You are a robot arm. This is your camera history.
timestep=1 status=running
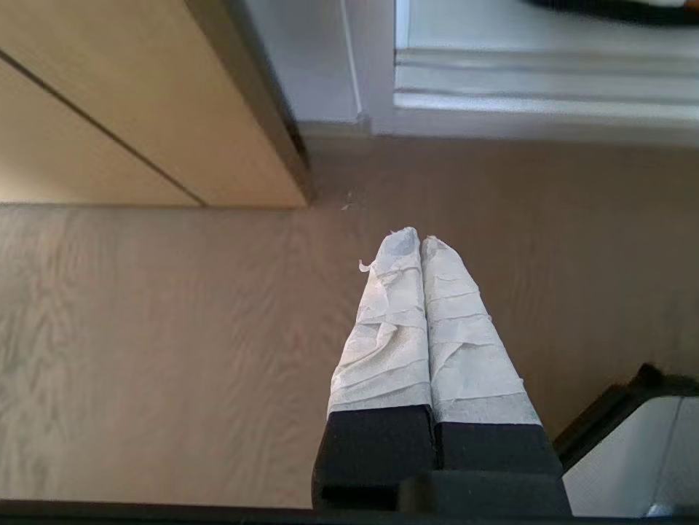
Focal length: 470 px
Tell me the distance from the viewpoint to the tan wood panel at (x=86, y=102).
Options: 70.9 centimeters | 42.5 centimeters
42.5 centimeters
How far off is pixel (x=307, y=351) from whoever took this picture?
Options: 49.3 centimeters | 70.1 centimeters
70.1 centimeters
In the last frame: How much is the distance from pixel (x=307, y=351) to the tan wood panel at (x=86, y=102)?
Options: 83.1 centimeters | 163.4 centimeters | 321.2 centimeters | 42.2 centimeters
42.2 centimeters
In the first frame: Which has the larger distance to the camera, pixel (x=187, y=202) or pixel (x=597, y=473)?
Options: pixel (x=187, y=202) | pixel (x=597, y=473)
pixel (x=187, y=202)
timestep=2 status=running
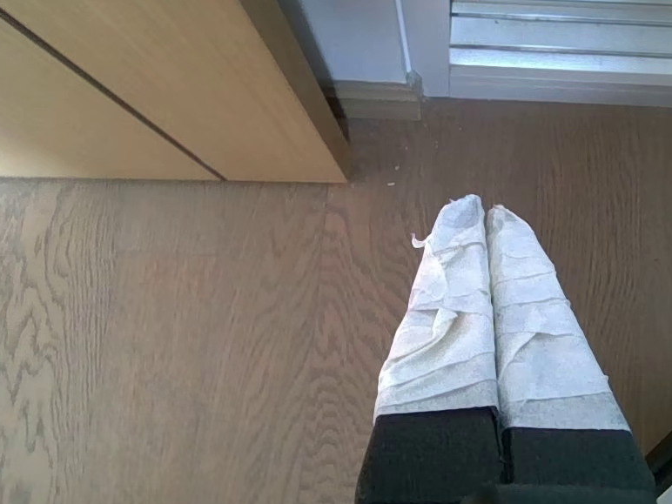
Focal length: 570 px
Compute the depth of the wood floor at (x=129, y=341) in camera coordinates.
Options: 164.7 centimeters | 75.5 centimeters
75.5 centimeters
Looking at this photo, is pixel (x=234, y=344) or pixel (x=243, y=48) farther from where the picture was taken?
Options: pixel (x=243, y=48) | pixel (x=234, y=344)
pixel (x=234, y=344)
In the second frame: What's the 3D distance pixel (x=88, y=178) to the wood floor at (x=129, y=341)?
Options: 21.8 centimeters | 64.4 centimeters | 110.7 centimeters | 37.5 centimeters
21.8 centimeters
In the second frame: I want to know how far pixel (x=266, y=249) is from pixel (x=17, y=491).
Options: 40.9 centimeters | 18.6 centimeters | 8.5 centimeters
40.9 centimeters
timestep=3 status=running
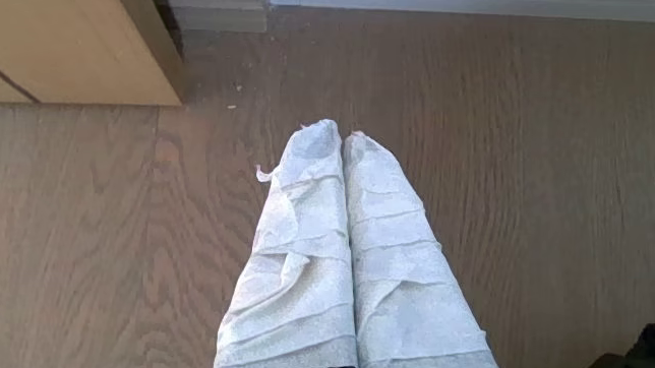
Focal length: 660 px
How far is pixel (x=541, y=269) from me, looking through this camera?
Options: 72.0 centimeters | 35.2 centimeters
72.0 centimeters
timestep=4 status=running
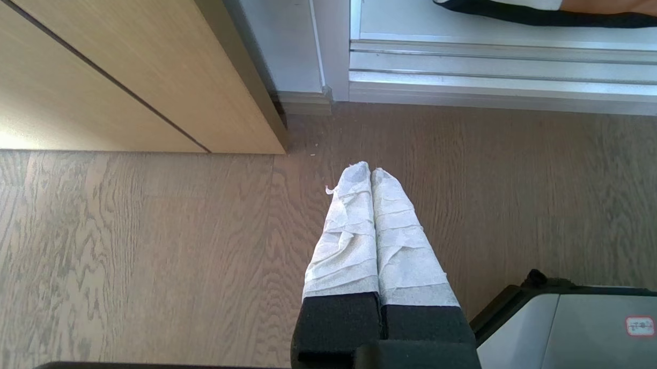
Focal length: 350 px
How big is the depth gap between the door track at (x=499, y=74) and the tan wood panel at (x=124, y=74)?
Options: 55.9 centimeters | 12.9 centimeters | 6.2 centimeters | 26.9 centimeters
26.9 centimeters
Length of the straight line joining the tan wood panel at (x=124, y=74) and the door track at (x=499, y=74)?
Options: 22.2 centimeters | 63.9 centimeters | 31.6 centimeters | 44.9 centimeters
63.9 centimeters
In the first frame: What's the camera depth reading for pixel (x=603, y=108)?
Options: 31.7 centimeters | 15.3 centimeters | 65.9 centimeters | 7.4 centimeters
65.9 centimeters
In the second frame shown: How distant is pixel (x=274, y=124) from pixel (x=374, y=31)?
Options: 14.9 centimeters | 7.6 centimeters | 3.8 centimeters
14.9 centimeters
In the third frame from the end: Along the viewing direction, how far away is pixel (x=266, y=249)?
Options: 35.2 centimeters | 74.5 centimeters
74.5 centimeters
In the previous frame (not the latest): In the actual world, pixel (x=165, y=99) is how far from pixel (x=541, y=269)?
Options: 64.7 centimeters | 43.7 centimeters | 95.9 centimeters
43.7 centimeters
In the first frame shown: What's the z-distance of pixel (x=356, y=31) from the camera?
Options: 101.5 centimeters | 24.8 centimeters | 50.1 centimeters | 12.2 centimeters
50.1 centimeters
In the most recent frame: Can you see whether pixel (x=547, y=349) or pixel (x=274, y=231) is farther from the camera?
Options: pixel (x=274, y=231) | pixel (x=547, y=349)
pixel (x=274, y=231)
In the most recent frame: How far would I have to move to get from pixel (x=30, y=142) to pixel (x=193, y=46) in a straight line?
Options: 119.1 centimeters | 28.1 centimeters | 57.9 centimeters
57.9 centimeters
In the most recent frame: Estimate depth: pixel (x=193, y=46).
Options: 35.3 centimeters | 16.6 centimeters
35.3 centimeters
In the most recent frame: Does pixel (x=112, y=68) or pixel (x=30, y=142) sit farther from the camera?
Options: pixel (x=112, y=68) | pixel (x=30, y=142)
pixel (x=30, y=142)
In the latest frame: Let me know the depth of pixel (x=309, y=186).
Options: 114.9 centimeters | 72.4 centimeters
72.4 centimeters
